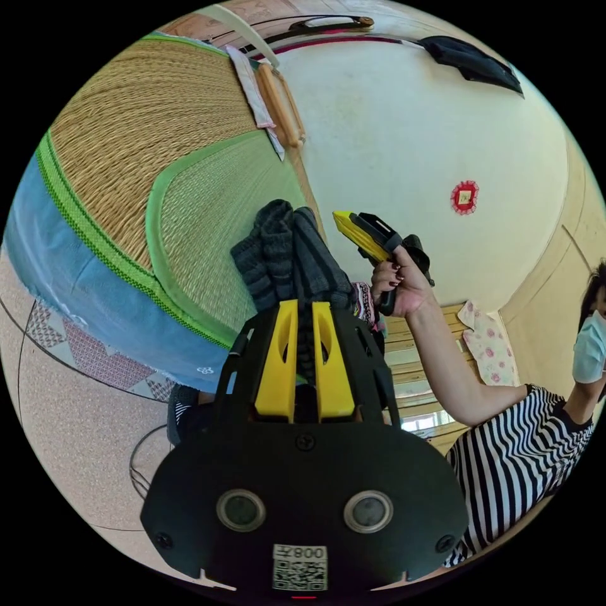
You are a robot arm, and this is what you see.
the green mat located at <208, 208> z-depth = 16.8 cm
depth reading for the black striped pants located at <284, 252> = 21.2 cm
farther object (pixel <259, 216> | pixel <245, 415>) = pixel <259, 216>
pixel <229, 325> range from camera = 19.4 cm
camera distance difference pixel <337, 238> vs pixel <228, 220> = 104.8 cm
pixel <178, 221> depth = 12.7 cm
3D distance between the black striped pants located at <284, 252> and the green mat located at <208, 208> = 10.7 cm
